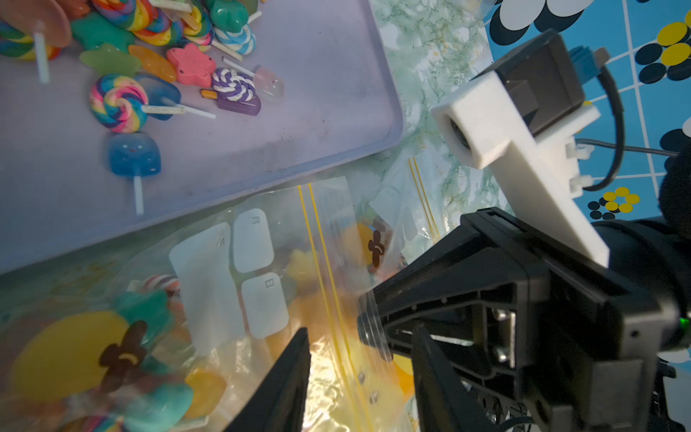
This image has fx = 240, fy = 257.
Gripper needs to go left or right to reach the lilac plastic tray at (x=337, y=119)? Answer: left
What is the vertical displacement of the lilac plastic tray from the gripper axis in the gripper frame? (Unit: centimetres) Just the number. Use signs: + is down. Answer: -5.2
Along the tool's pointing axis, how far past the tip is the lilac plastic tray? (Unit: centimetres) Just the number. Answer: 16.6
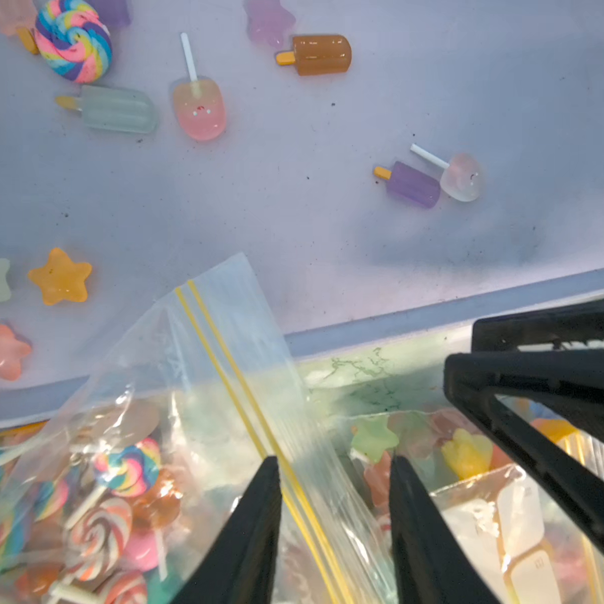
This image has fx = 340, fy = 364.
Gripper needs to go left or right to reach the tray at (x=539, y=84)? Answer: right
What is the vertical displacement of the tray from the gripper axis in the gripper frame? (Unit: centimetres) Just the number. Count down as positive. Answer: -9.5
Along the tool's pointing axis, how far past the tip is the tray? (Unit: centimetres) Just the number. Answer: 14.3
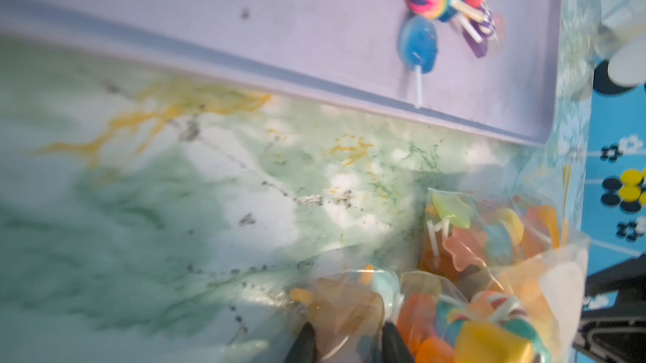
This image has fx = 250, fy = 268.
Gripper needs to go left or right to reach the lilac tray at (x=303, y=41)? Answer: left
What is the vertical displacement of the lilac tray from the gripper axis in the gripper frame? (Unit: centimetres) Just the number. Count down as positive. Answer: -9.4
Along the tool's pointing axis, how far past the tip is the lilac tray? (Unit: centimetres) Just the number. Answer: 3.7
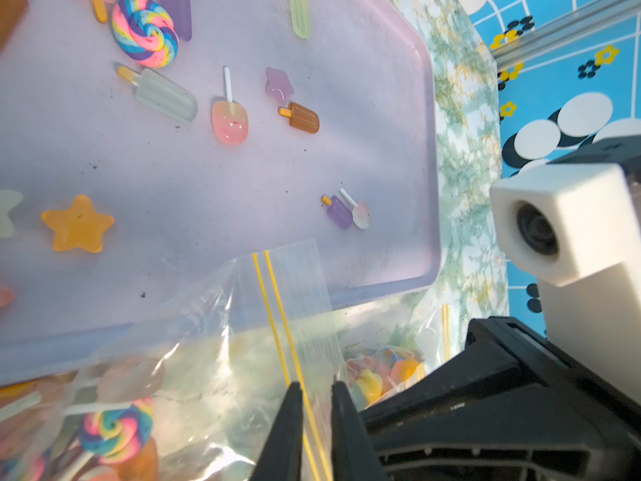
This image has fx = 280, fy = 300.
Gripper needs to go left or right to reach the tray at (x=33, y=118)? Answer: left
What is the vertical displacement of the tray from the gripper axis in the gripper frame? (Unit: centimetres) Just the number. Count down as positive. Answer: -7.7
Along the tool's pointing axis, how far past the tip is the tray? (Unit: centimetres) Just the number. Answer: 5.6
